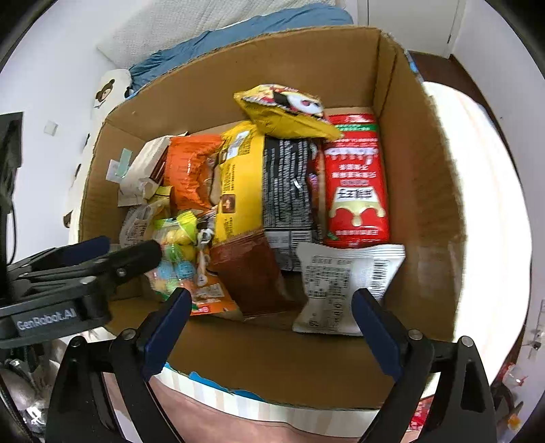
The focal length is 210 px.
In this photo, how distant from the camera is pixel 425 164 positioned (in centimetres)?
10.5

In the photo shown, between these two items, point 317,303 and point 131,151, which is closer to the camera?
point 317,303

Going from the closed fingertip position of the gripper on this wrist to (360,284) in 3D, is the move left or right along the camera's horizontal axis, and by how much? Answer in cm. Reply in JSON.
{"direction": "right", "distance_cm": 6.7}

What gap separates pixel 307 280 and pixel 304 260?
0.69 inches

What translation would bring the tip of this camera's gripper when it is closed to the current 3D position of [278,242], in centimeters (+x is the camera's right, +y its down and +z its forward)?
(0.4, -2.9, 6.0)

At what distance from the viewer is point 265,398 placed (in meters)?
0.095

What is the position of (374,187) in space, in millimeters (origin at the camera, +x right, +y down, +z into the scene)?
(97, -45, 183)

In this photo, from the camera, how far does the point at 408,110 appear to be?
111mm

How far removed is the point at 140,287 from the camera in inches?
11.06

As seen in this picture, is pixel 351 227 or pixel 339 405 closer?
pixel 339 405

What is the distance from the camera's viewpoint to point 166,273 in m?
0.199

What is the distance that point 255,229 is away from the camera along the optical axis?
7.28 inches

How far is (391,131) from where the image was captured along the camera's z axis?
0.155 meters

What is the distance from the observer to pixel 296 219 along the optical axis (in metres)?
0.183

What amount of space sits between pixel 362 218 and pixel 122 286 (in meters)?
0.331

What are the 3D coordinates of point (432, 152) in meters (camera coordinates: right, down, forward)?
(0.097, -0.050, 0.094)

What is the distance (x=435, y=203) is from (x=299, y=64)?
0.542 feet

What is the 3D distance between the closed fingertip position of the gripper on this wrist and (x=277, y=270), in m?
0.061

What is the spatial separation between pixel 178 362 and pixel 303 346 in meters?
0.107

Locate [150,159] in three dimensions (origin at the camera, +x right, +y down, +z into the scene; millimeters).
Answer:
(-161, -97, 229)

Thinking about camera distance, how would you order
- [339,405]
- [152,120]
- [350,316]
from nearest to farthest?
[339,405] < [350,316] < [152,120]

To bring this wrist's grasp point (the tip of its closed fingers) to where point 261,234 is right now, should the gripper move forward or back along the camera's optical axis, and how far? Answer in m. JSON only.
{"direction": "forward", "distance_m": 0.053}

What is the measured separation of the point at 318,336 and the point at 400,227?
0.127m

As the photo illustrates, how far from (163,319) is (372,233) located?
0.594 feet

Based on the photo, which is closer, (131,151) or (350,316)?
(350,316)

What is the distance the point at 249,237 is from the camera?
18.5cm

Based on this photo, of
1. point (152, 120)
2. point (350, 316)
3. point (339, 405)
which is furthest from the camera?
point (152, 120)
